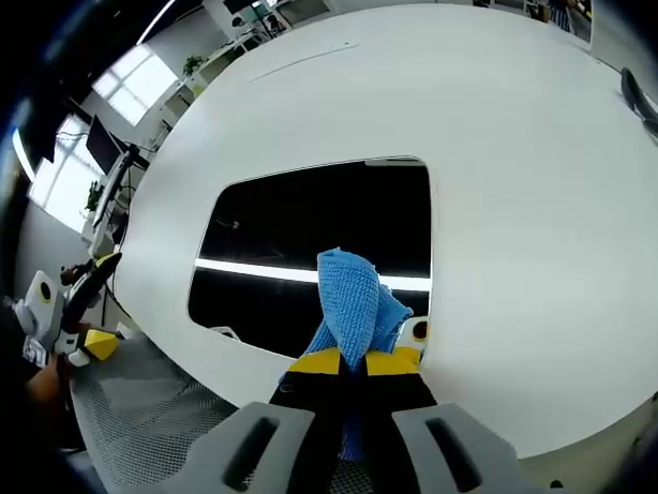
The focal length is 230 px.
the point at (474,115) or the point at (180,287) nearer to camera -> The point at (474,115).
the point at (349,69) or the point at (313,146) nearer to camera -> The point at (313,146).
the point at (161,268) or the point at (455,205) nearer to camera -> The point at (455,205).
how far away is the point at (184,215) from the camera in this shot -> 11.0 inches.
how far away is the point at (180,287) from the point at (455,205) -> 11.6 inches.
